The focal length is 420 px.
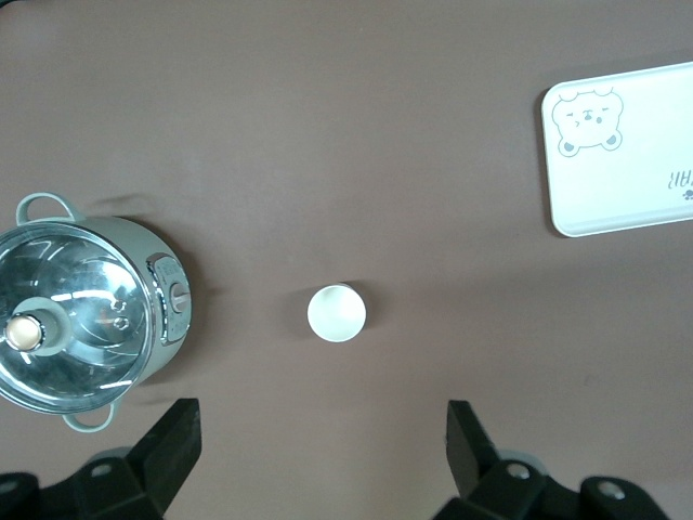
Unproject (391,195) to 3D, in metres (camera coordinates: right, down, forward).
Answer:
(0.061, -0.103, 0.623)

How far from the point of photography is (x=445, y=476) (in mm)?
675

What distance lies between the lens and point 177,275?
1.872 feet

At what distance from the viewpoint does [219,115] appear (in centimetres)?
61.1

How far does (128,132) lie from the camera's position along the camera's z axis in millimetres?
615

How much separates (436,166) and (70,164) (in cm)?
54.4

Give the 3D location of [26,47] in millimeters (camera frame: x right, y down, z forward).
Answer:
(-465, -313, 601)

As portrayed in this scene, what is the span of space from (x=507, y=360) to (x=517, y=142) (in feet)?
1.083

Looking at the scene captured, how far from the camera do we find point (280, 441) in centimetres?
67.1

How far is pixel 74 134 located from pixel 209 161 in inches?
8.05

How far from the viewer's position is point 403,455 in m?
0.672

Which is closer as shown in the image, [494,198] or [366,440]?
[494,198]

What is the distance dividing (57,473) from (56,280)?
0.348 meters

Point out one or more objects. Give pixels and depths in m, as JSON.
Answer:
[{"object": "tray", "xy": [640, 206], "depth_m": 0.618}]

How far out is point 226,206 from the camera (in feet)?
2.057

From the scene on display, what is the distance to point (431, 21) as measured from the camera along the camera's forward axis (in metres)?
0.593

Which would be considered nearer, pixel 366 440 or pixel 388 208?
pixel 388 208
